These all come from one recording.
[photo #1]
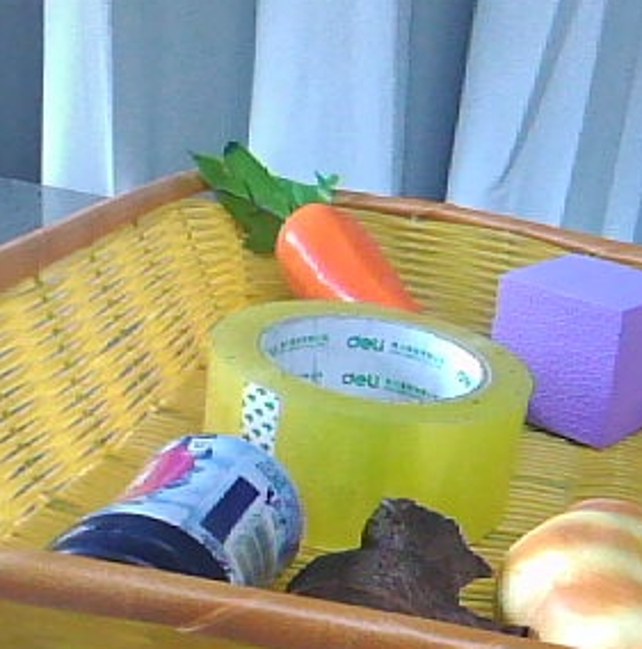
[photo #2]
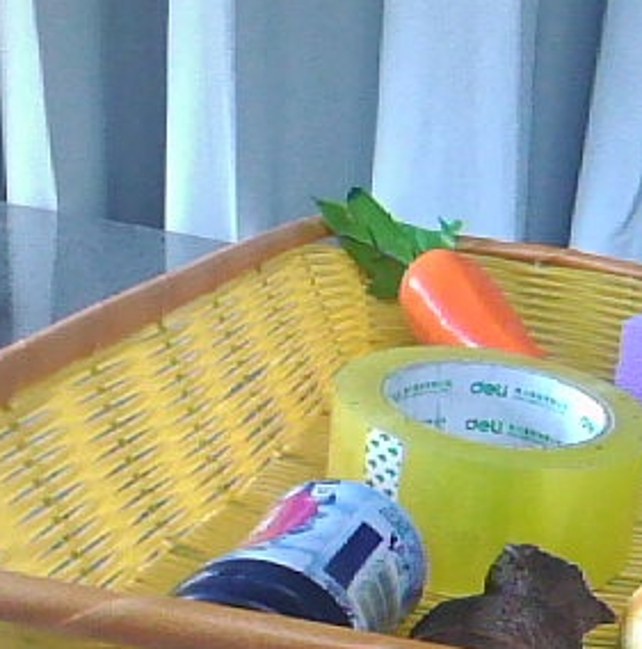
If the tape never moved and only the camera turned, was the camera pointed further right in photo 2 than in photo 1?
no
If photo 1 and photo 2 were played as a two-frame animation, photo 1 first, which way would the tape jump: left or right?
right
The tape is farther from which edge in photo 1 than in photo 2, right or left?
right
